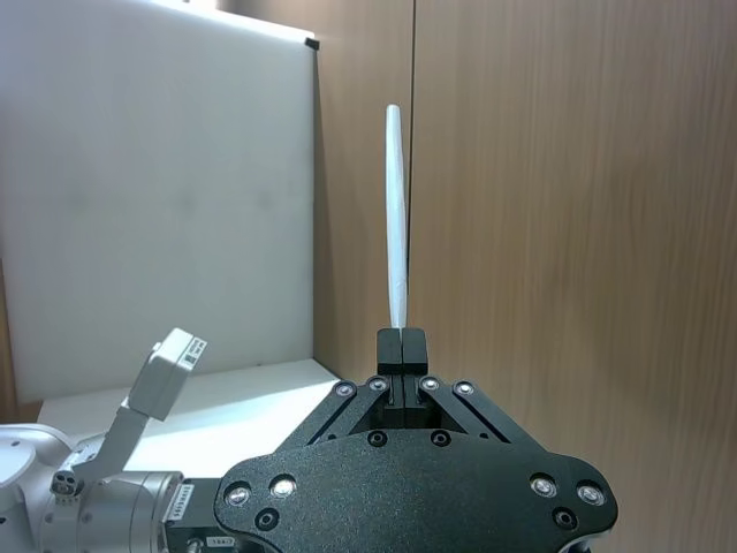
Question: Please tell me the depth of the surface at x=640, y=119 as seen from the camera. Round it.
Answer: Approximately 0.36 metres.

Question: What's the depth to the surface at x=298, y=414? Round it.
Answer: Looks like 0.75 metres.

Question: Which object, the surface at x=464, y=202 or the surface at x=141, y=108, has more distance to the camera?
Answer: The surface at x=141, y=108 lies farther out.

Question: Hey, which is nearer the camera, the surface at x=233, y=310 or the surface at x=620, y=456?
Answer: The nearer one is the surface at x=620, y=456.

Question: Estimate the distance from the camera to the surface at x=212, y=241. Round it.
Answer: Roughly 0.85 metres from the viewpoint.

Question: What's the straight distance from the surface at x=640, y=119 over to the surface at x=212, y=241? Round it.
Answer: It comes to 0.72 metres.

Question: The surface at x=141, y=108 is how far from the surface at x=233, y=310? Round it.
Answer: I get 0.40 metres.

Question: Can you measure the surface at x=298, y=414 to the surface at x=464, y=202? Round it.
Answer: Somewhere around 0.45 metres.

